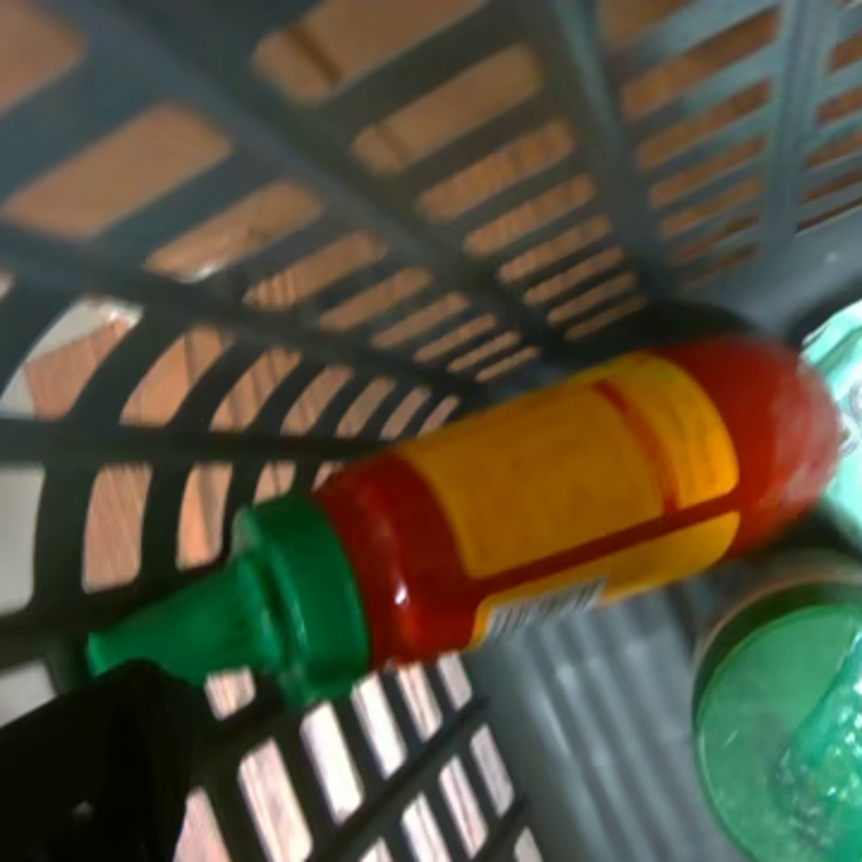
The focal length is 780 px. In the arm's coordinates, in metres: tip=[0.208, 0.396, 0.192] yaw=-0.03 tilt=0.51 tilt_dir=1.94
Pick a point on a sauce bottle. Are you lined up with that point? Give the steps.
Sauce bottle: at (573, 499)
Where the gripper would land: (598, 597)
Error right in the image: about -0.005 m
Error up in the image: about 0.021 m
Image right, in the arm's axes = (cos(yaw), sin(yaw)) = (cos(-0.03), sin(-0.03)) = (1.000, -0.030)
Image up, in the arm's axes = (-sin(yaw), cos(yaw)) = (0.030, 1.000)
Move = error right * image right + error up * image up = -0.005 * (1.000, -0.030) + 0.021 * (0.030, 1.000) = (-0.004, 0.021) m
Target = tip + move = (0.208, 0.396) + (-0.004, 0.021) = (0.204, 0.417) m
Distance to move = sqrt((-0.004)^2 + 0.021^2) = 0.021 m
Lined up (within 0.02 m)? 0.021 >= 0.02, so no
